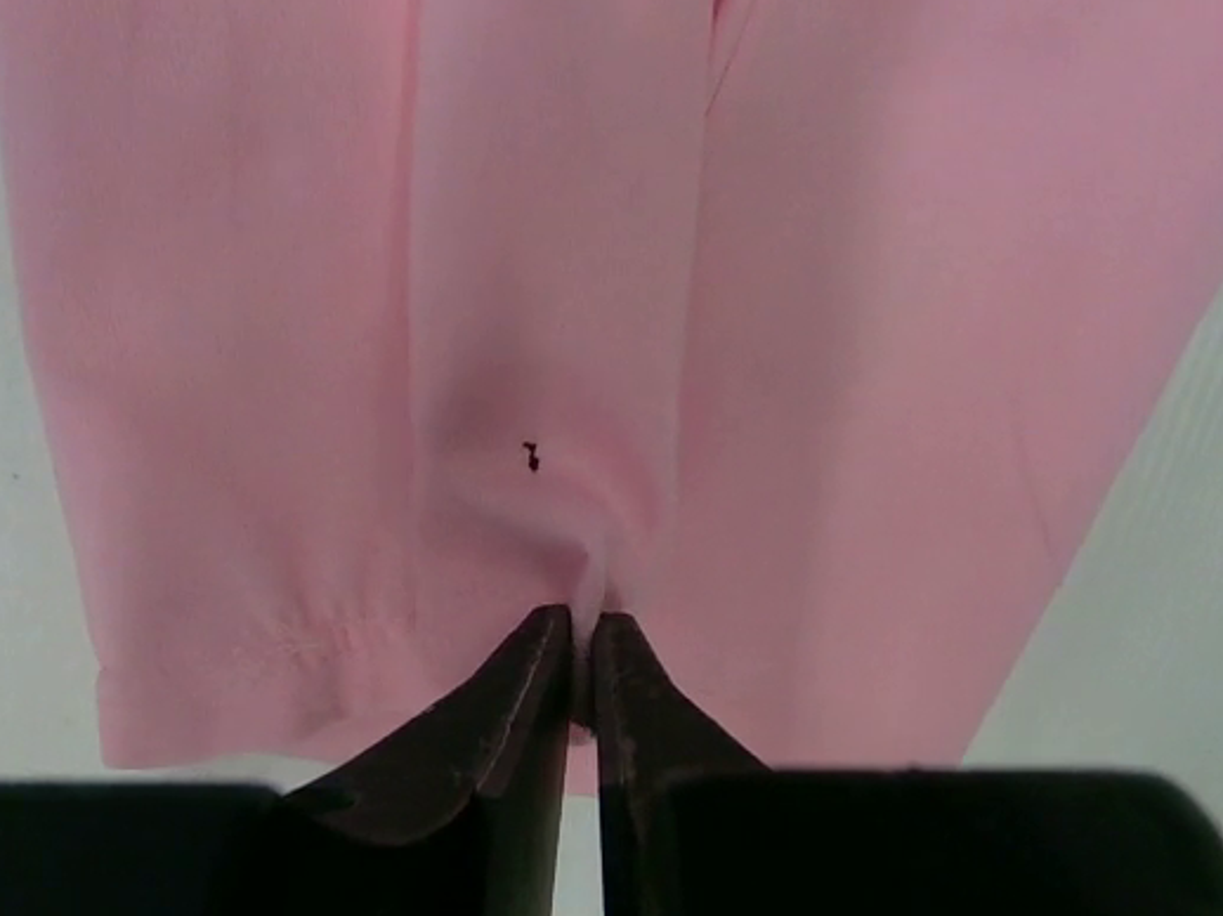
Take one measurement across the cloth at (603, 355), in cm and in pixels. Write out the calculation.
Real span ≈ 20.4 cm
Edge pixels: (31, 355), (1176, 355)
Apparent span = 1176 − 31 = 1145 px
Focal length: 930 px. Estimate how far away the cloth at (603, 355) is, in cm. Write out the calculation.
Depth = focal length × real span ÷ apparent span = 930 × 20.4 ÷ 1145 = 16.6 cm
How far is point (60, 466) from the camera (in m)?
0.157
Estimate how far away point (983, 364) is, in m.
0.171
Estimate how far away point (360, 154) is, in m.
0.145
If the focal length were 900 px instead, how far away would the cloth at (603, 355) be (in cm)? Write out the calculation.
Depth = focal length × real span ÷ apparent span = 900 × 20.4 ÷ 1145 = 16.0 cm
